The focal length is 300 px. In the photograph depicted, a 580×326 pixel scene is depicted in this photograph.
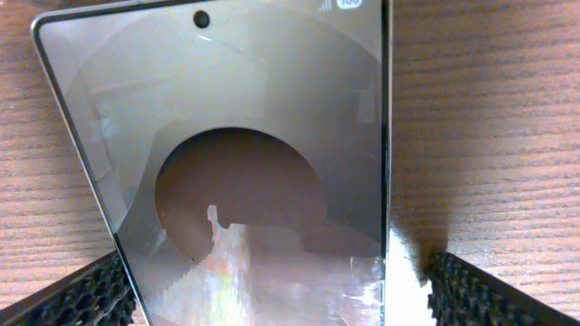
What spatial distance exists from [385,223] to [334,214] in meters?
0.016

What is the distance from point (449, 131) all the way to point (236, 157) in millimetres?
58

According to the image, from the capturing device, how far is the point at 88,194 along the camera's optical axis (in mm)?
87

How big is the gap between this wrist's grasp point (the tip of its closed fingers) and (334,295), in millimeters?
19

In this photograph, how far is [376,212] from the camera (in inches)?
3.44

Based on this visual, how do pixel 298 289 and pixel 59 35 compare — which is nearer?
pixel 59 35

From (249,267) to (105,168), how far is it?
0.052 metres

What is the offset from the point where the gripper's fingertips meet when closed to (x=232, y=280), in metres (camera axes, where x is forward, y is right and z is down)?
(0.002, -0.019, 0.005)

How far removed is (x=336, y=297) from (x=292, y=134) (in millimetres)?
59

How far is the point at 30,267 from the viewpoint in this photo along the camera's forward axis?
3.85 inches

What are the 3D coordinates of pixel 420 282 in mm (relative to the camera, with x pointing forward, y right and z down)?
(97, 43, 39)

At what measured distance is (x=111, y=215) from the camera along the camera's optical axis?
0.294 ft

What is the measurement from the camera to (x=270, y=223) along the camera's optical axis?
3.51 inches

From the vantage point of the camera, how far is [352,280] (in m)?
0.097

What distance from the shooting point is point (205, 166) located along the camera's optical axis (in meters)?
0.083

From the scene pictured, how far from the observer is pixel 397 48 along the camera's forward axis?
70mm

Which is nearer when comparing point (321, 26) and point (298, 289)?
point (321, 26)

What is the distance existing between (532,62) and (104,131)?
4.37 inches

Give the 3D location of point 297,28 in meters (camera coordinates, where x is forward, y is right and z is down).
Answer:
(0.069, 0.001, -0.032)

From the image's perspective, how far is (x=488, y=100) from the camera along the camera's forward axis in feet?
0.244

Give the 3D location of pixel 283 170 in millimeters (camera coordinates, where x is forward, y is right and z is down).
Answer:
(83, -3, 2)

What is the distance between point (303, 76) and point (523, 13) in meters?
0.053

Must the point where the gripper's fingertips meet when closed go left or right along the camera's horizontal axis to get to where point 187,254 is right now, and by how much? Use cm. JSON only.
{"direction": "left", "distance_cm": 3.3}
